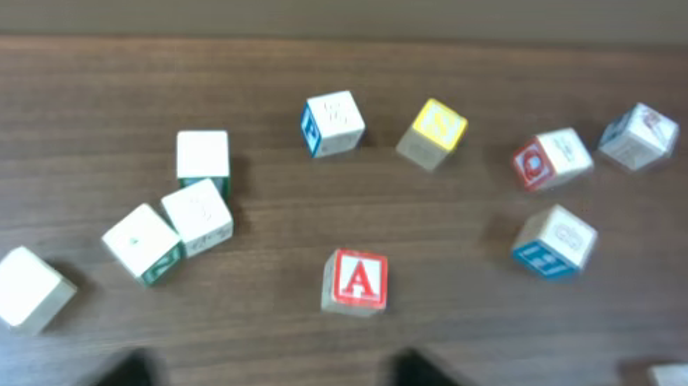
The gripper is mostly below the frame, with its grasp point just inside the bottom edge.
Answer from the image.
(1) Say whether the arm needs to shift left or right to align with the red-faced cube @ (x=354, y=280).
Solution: right
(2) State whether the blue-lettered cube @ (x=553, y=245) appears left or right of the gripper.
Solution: right
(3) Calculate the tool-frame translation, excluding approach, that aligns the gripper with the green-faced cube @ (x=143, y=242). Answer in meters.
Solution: 0.072 meters left and 0.051 meters down
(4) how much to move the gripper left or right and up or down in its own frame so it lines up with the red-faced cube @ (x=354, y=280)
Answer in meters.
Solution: 0.042 meters right and 0.073 meters down
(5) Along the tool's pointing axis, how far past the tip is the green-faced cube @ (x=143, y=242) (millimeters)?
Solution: approx. 141 millimeters
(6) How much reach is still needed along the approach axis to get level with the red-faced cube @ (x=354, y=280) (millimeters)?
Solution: approx. 137 millimeters
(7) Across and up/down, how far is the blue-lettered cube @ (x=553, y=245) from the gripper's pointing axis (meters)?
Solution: 0.165 meters right and 0.066 meters down
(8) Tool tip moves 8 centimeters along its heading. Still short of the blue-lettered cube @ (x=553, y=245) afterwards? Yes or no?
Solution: yes
